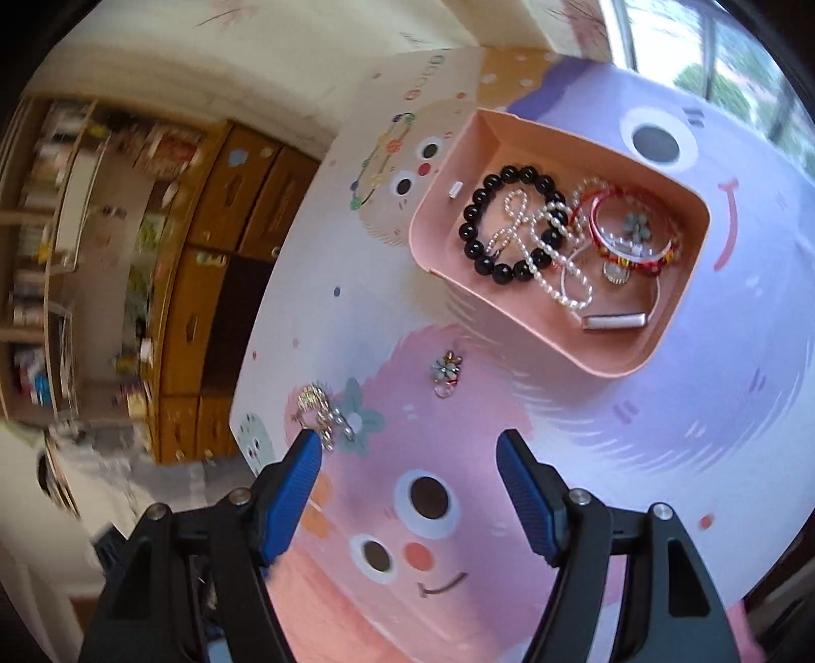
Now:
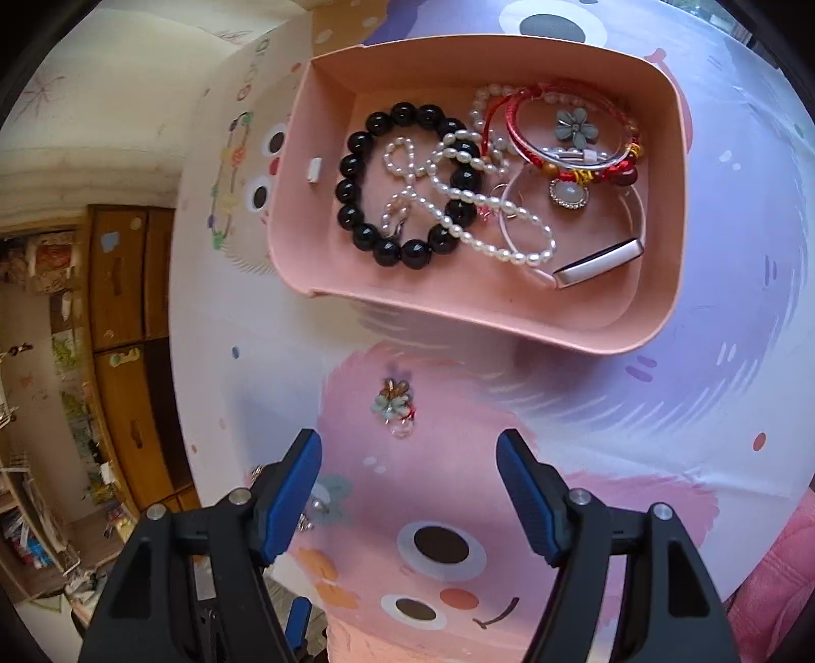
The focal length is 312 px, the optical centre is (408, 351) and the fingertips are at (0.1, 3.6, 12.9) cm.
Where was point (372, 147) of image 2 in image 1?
[499, 188]
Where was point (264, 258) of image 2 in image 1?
[391, 232]
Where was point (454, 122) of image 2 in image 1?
[559, 195]
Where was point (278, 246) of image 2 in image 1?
[415, 231]
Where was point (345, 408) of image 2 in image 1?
[407, 362]
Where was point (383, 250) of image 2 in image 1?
[482, 262]
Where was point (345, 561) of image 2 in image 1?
[342, 490]
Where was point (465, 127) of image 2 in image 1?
[565, 201]
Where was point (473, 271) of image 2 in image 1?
[534, 299]
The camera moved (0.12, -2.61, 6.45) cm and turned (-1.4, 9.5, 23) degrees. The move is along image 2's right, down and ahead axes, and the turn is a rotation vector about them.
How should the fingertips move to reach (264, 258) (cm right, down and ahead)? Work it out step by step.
Match in image 1: (391, 232)
Lens distortion: too large to triangulate
Depth by eye ≈ 20.3 cm
Right of the camera ≈ -10.6 cm
Down from the camera ≈ -6.7 cm
From the fingertips = (right, down, depth) - fingertips = (-10.6, -6.7, 20.3) - (0.1, 3.6, 12.9) = (-10.7, -10.3, 7.4) cm
If I closed now, would that point be between the fingertips? no
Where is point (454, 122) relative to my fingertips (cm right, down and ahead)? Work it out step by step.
Match in image 1: (559, 195)
Lens distortion: large, but it has little effect on this depth
Without the rotation = (559, 195) rotated by (1.4, -9.5, -23) degrees = (432, 158)
Parallax in y = 158 - 122 = 36 px
Pixels from centre = 158 - 351 = -193 px
Depth = (focal length * move down - pixels from centre * move ahead) / parallax = (312 * (-2.61) - (-193) * 6.45) / 36 = (-814.32 - (-1244.85)) / 36 = 430.53 / 36 = 12.0 cm
Right of the camera ≈ 2.2 cm
Down from the camera ≈ -11.1 cm
From the fingertips = (right, down, depth) - fingertips = (2.2, -11.1, 12.0) - (0.1, 3.6, 12.9) = (2.1, -14.7, -0.9) cm
If I closed now, would that point be between the fingertips? no
